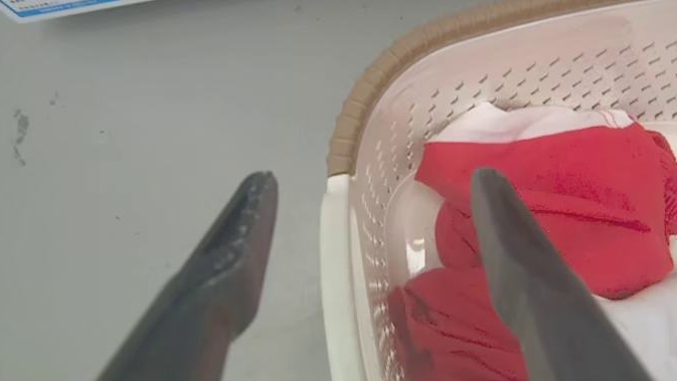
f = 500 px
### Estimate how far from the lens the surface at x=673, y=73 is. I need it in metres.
0.269

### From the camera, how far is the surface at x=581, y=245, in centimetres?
26.9

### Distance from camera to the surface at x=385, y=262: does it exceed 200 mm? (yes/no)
yes

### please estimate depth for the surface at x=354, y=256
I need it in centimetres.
19.6

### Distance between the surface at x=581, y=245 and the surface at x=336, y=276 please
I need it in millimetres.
159

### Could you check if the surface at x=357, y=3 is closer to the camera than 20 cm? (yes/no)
no

